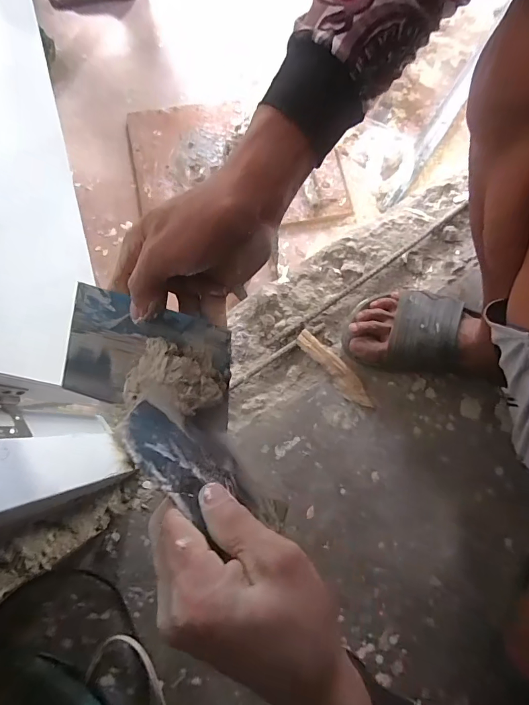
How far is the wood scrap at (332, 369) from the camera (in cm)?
58.7
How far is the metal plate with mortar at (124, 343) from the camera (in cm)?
29.9
